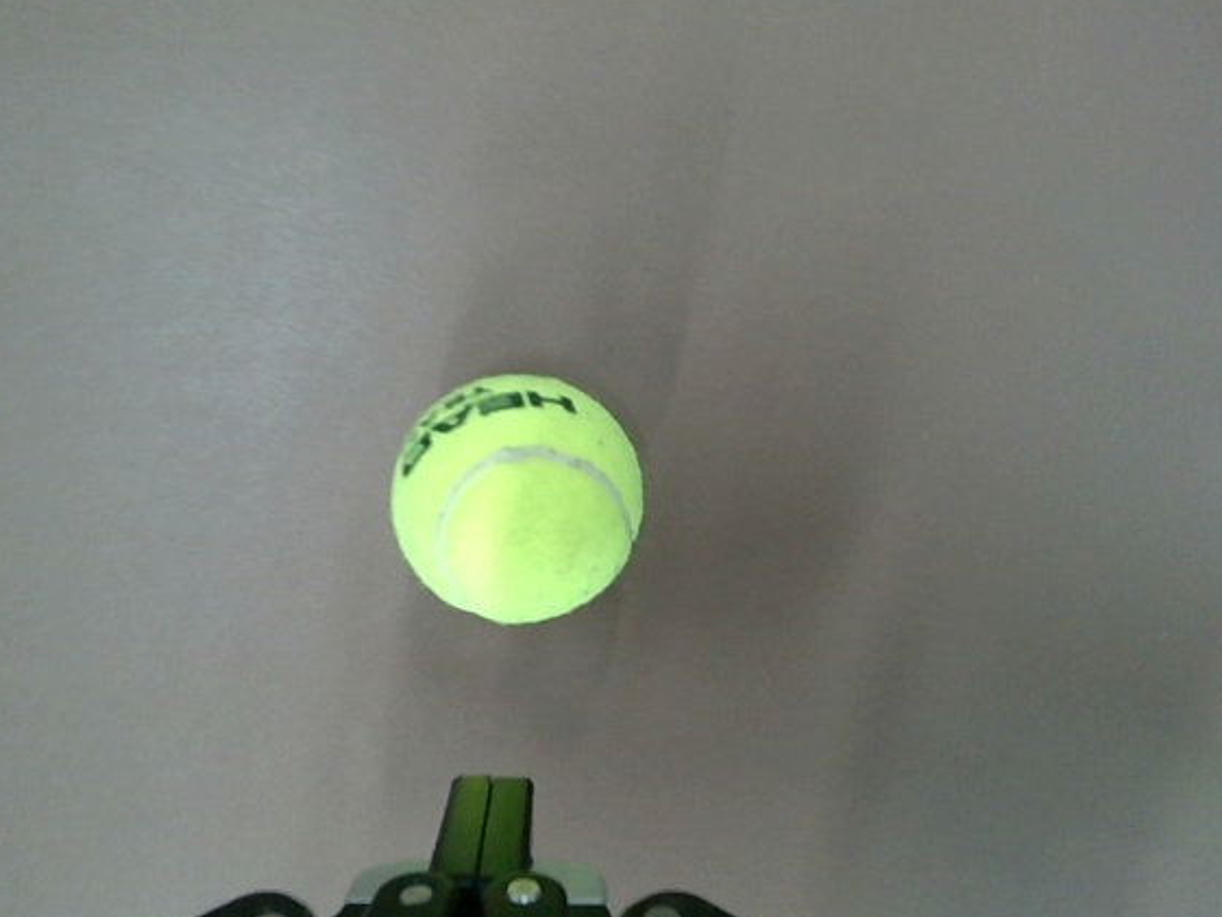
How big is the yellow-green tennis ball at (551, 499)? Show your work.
Physical size ≈ 6.5 cm
Endpoints: (393, 499), (641, 499)
Apparent size = 641 − 393 = 248 px
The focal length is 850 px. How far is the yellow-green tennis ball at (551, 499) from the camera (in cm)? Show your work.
Depth = focal length × physical size ÷ apparent size = 850 × 6.5 ÷ 248 = 22.3 cm
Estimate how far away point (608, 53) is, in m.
0.242
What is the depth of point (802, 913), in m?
0.293
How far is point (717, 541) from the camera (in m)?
0.268
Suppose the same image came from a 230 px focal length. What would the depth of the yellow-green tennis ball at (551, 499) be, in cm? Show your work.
Depth = focal length × physical size ÷ apparent size = 230 × 6.5 ÷ 248 = 6.0 cm
